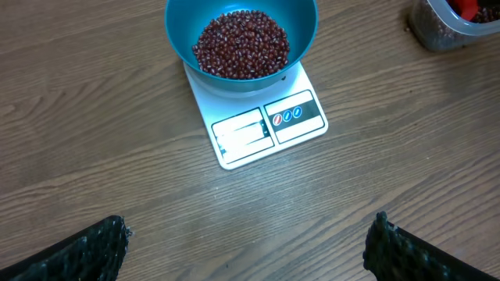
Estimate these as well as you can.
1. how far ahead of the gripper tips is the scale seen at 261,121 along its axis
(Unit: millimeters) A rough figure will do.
Approx. 237 mm.
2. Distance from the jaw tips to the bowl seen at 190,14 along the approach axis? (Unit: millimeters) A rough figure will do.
Approx. 276 mm.
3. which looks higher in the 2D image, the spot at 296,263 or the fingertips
The fingertips.
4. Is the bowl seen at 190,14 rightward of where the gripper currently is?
No.
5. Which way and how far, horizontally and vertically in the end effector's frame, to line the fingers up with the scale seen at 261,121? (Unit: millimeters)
Right: 13 mm and down: 50 mm.
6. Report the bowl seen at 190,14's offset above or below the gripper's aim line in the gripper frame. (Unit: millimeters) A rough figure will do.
Up: 76 mm.
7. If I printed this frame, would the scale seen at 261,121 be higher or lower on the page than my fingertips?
Higher.
